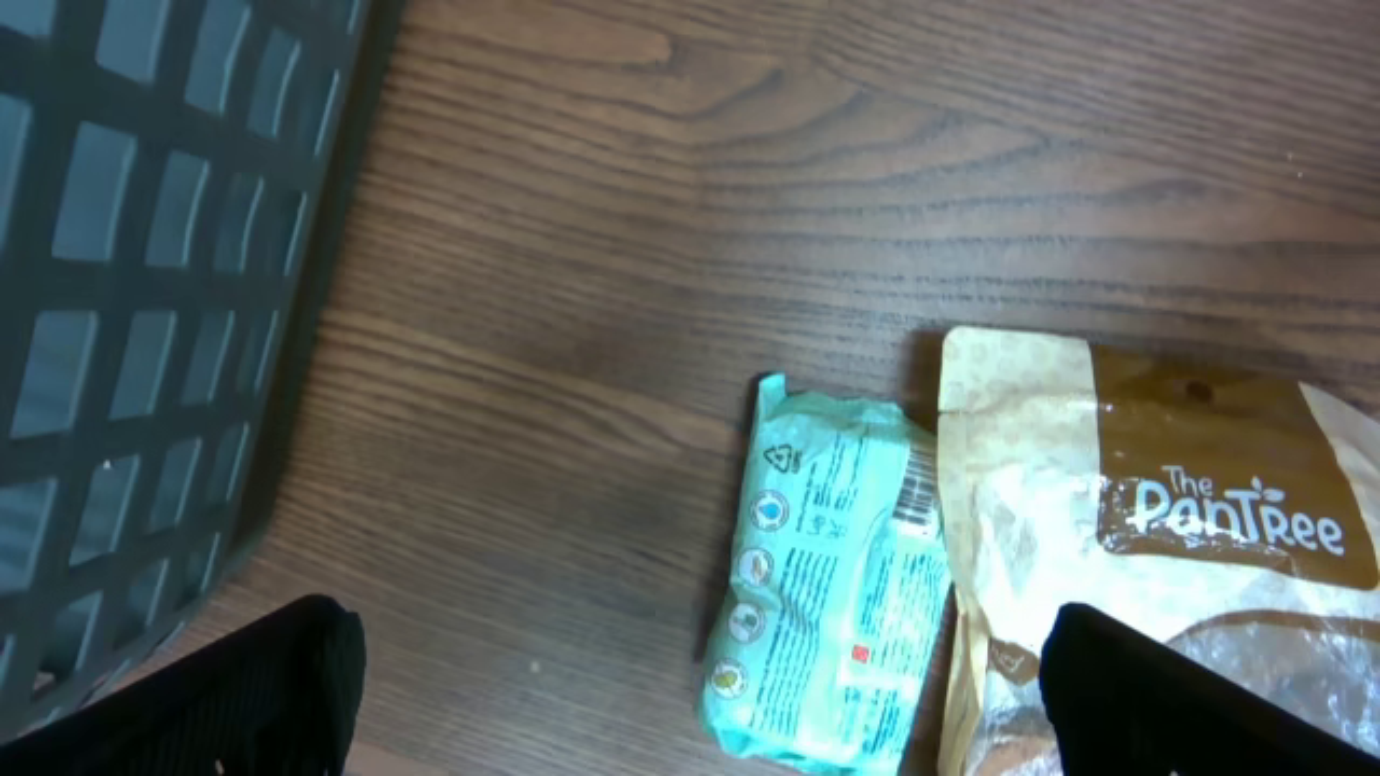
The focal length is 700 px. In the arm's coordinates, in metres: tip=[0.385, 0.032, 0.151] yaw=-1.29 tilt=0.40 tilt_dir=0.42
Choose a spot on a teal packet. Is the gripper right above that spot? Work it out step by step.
Teal packet: pixel (826, 628)
Going straight down, the gripper lands at: (715, 459)
Offset right in the image ≈ 0.037 m
Offset up in the image ≈ -0.050 m
Image right, in the arm's axes = (cos(yaw), sin(yaw)) = (cos(-1.29), sin(-1.29)) = (0.277, -0.961)
Image up, in the arm's axes = (-sin(yaw), cos(yaw)) = (0.961, 0.277)
Move = offset right × image right + offset up × image up = 0.037 × (0.277, -0.961) + (-0.050) × (0.961, 0.277) = (-0.038, -0.049) m
Target = tip + move = (0.385, 0.032) + (-0.038, -0.049) = (0.347, -0.017) m
Distance to move = √((-0.038)² + (-0.049)²) = 0.062 m
Lined up (within 0.02 m)? 0.062 ≥ 0.02, so no
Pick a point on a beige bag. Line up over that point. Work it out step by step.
Beige bag: pixel (1161, 483)
Going straight down, the gripper lands at: (715, 459)
Offset right in the image ≈ 0.127 m
Offset up in the image ≈ 0.003 m
Image right, in the arm's axes = (cos(yaw), sin(yaw)) = (cos(-1.29), sin(-1.29)) = (0.277, -0.961)
Image up, in the arm's axes = (-sin(yaw), cos(yaw)) = (0.961, 0.277)
Move = offset right × image right + offset up × image up = 0.127 × (0.277, -0.961) + 0.003 × (0.961, 0.277) = (0.038, -0.121) m
Target = tip + move = (0.385, 0.032) + (0.038, -0.121) = (0.423, -0.089) m
Distance to move = √(0.038² + (-0.121)²) = 0.127 m
Lined up to begin with (within 0.02 m)? 0.127 ≥ 0.02, so no
